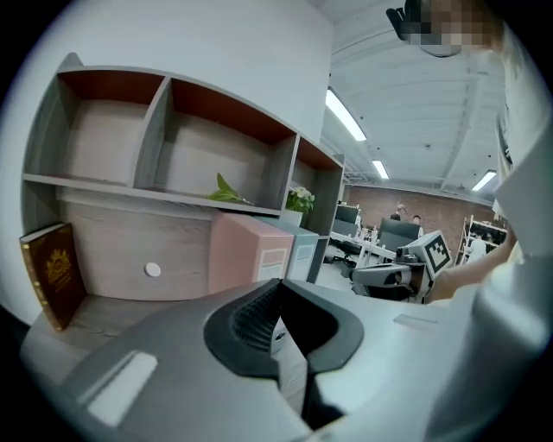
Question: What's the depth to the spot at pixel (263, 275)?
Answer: 16.8 centimeters.

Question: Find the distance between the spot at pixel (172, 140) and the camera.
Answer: 24.2 centimeters.

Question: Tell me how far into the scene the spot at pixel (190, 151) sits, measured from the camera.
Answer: 27.6 centimeters.

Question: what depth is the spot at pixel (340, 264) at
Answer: 277.3 centimeters.

